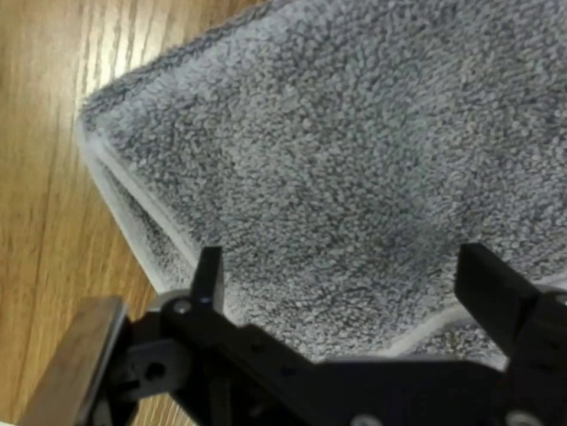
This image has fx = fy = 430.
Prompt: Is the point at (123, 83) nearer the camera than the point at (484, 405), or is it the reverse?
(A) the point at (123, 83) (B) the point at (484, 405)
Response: (B)

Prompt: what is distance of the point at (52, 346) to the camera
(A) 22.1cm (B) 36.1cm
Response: (A)

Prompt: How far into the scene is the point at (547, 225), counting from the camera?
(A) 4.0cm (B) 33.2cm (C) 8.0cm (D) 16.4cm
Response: (D)

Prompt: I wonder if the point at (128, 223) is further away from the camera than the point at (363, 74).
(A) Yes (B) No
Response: (A)

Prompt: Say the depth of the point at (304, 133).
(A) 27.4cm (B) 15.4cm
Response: (B)

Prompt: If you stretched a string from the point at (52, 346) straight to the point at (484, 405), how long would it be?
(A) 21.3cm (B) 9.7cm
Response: (A)

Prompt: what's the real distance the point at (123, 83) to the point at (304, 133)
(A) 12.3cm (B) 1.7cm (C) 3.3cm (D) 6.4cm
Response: (D)

